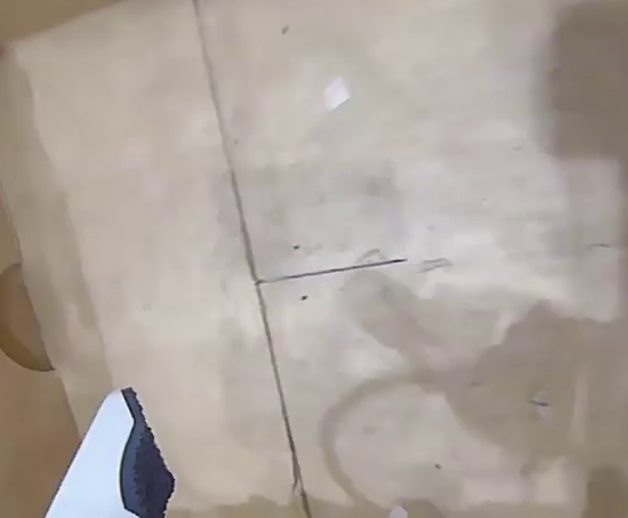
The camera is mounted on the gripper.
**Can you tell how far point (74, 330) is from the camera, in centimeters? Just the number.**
26.2

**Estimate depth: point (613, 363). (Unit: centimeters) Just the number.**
16.6

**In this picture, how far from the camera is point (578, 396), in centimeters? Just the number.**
17.2

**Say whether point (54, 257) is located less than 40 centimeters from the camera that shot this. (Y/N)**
Y

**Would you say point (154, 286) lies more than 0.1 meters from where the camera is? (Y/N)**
Y

